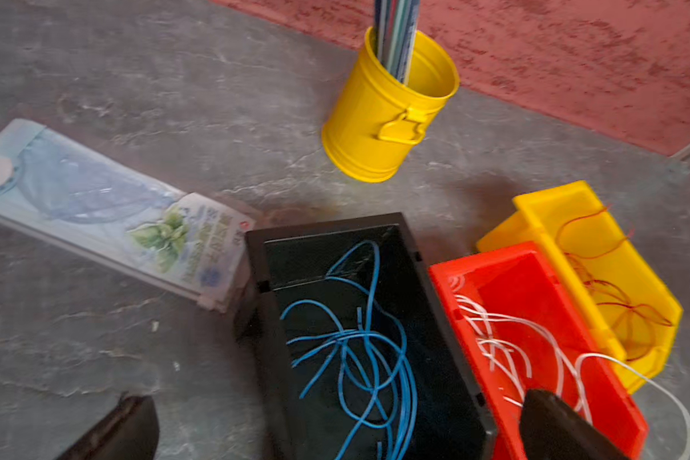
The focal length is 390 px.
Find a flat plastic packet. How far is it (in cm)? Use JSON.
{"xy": [92, 204], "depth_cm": 28.2}
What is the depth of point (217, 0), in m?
0.50
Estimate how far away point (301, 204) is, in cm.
35.5
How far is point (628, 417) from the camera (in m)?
0.27
